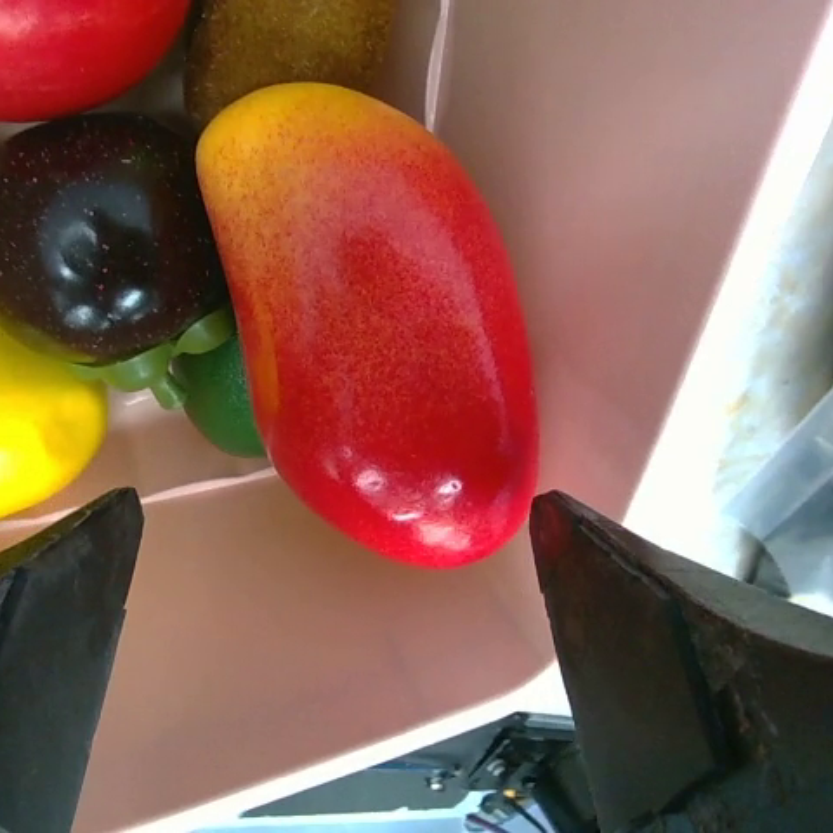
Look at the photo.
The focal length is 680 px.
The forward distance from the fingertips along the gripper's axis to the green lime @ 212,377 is 53 mm.
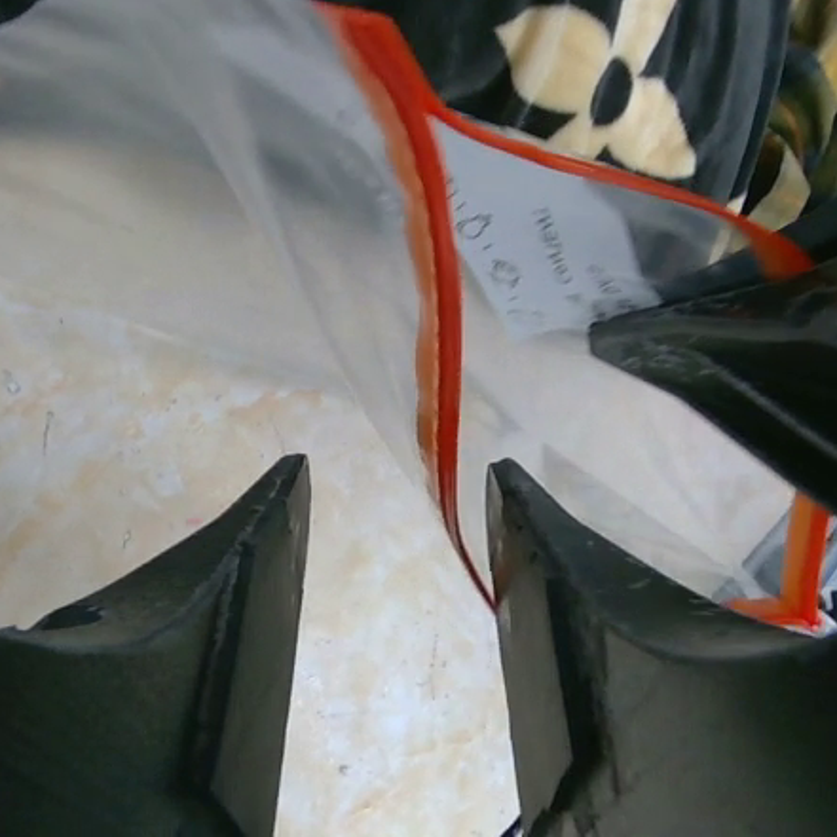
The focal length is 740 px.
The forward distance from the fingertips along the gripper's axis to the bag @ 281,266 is 216 mm.
